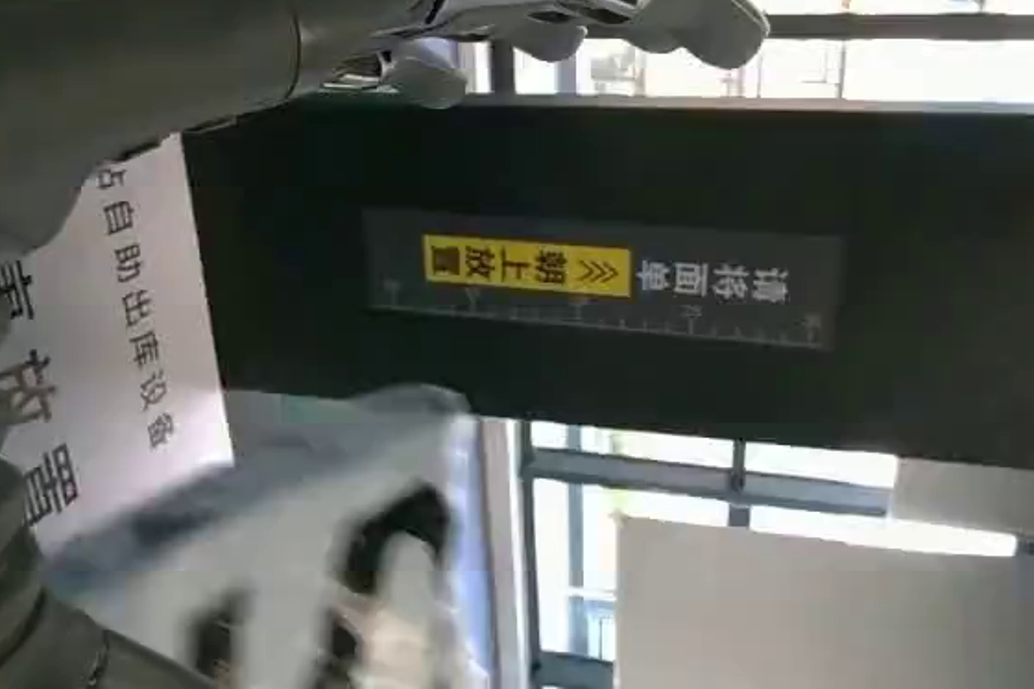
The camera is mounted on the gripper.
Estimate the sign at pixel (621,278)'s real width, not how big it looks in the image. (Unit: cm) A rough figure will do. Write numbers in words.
five centimetres

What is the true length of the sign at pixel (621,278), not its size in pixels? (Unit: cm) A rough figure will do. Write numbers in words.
twenty centimetres

